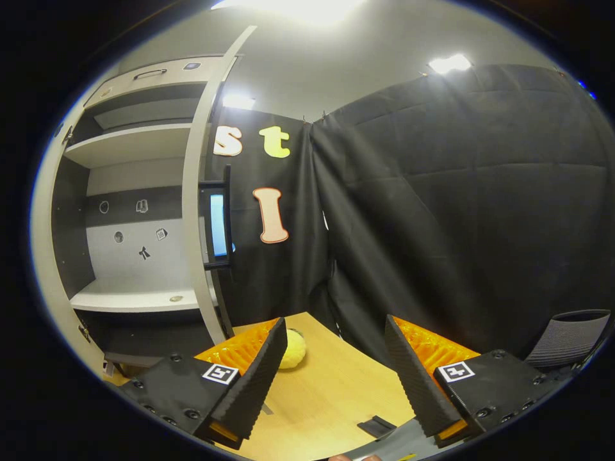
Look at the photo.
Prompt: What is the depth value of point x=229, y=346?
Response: ~9.6 cm

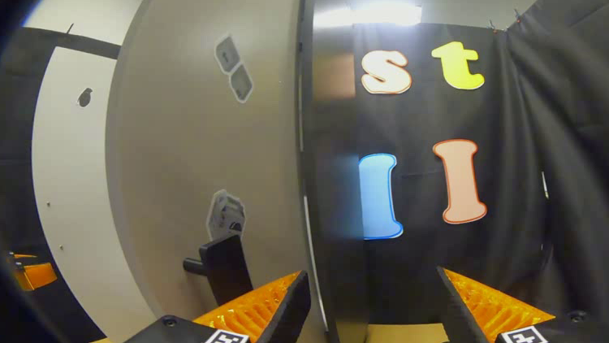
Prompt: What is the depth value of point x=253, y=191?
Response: ~22.2 cm

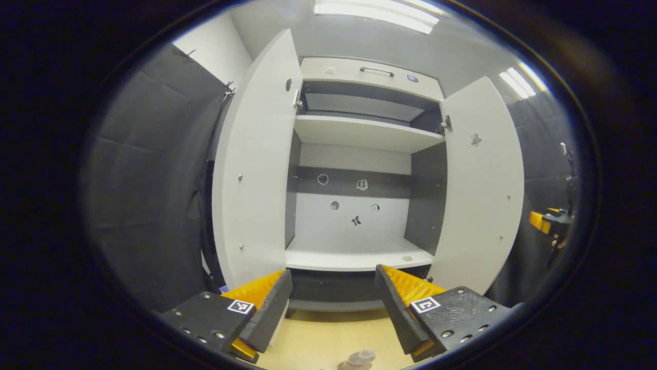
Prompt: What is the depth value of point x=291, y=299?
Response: ~43.4 cm

